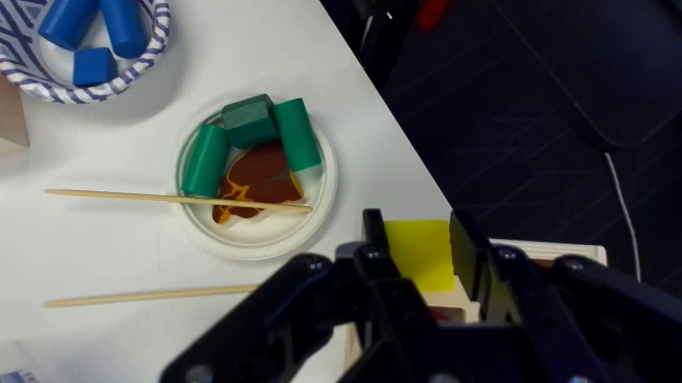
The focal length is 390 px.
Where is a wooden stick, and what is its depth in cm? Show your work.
Location: (176, 199)
Endpoints: (45, 189), (311, 209)
Span in pixels = √((311 − 45)² + (209 − 189)²) = 267 px
Physical span ≈ 22.6 cm
Depth = focal length × physical span ÷ span in pixels = 390 × 22.6 ÷ 267 = 33.0 cm
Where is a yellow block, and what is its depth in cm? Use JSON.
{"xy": [421, 255], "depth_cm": 17.2}
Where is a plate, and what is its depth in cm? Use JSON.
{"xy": [250, 250], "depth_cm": 34.2}
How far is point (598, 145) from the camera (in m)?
0.247
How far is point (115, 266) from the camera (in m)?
0.344
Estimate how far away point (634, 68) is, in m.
0.250
